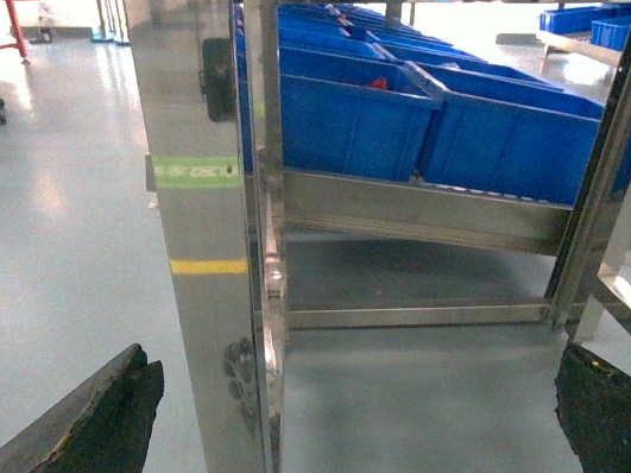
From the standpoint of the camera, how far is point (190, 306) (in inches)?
9.39

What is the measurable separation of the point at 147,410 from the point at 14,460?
29mm

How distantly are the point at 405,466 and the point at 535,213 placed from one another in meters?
0.520

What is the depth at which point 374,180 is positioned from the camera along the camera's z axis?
2.888 ft

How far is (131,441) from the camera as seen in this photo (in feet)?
0.280

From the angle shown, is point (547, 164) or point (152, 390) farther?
point (547, 164)

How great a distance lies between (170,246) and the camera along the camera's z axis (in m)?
0.224

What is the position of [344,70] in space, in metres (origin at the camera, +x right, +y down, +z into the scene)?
(0.064, -0.385, 1.125)

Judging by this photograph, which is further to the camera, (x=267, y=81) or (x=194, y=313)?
(x=267, y=81)

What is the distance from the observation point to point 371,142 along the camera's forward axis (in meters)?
0.881

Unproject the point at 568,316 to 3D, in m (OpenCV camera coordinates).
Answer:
(0.490, 0.156, 0.920)

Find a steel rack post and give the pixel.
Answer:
(203, 259)

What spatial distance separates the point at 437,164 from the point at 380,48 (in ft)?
2.241

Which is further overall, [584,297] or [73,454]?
[584,297]

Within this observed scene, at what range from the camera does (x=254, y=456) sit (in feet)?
0.961

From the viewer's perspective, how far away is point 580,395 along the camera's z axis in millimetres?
91

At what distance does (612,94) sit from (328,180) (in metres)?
0.482

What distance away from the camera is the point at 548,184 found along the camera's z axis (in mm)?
957
